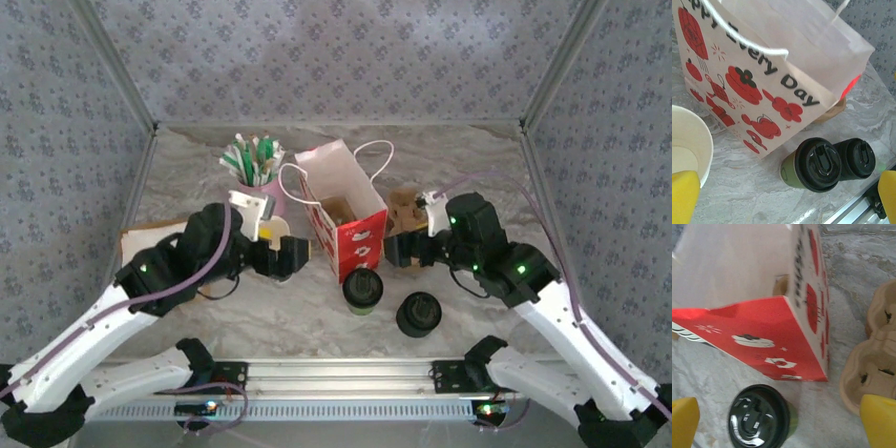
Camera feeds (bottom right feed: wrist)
[request] How far to go forward till I'm level with the brown cardboard cup carrier seen at (890, 349)?
[reply] 14.2 centimetres
[request] Right or left: which way to slide the gripper toward the coffee seen at (758, 417)?
[reply] left
[request] Which way must you shift to be aligned with the brown cardboard cup carrier seen at (890, 349): left or right?
[reply] right
[request] how much further does the gripper need to advance to be level with the coffee seen at (758, 417)
[reply] 9.0 centimetres
[request] Along the gripper frame's vertical axis, how far is the coffee seen at (758, 417) from where the gripper points?
[reply] 11.4 centimetres down
